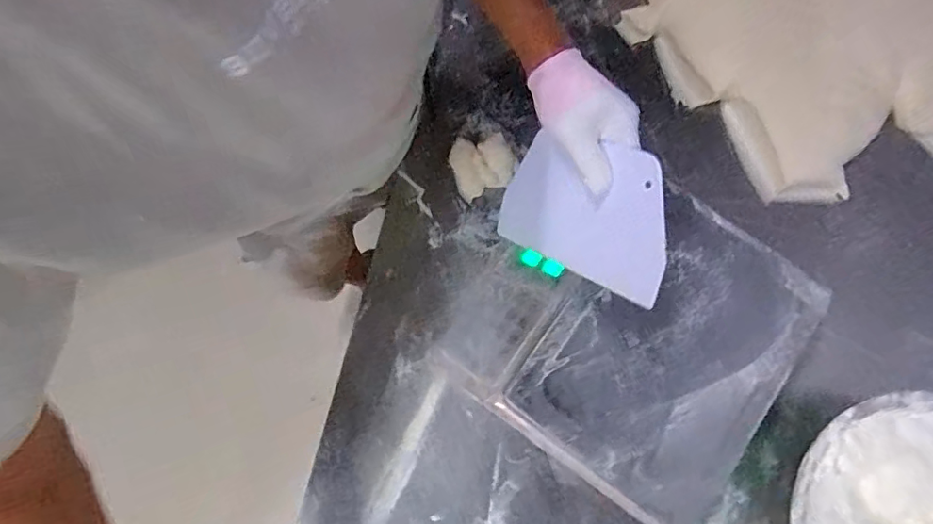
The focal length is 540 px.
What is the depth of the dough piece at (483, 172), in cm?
70.8
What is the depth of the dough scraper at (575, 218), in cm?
50.6
